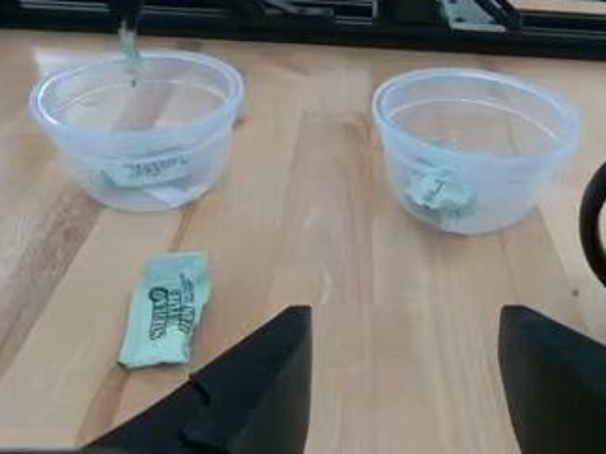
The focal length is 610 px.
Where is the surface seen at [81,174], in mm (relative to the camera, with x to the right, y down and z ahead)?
(-110, -26, 310)

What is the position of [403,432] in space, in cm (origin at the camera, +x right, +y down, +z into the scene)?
(3.6, 7.3, 21.3)

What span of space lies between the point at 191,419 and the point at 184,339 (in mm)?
184

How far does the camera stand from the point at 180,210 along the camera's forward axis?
323mm

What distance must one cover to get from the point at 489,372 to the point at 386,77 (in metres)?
0.288

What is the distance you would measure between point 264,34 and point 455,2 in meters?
0.170

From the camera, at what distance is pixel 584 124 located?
1.334 feet

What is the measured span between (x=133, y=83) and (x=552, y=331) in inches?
12.73

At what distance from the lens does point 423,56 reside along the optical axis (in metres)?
0.500

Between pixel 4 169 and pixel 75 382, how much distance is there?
172mm

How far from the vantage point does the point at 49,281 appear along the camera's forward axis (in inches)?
10.96

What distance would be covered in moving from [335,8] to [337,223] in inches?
11.73

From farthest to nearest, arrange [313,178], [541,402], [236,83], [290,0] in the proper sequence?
[290,0] > [313,178] > [236,83] > [541,402]

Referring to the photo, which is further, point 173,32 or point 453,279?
point 173,32

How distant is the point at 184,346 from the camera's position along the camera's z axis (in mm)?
241

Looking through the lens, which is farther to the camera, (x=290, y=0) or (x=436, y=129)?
(x=290, y=0)

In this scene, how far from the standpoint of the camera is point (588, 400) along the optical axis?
7.1 cm

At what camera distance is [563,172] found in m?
0.354

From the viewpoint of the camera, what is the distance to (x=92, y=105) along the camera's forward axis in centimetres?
35.7

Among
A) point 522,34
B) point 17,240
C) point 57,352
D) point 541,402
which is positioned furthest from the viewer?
point 522,34

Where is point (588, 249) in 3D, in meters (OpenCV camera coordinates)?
(0.112, 0.009, 0.230)

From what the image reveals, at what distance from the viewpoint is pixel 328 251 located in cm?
29.6
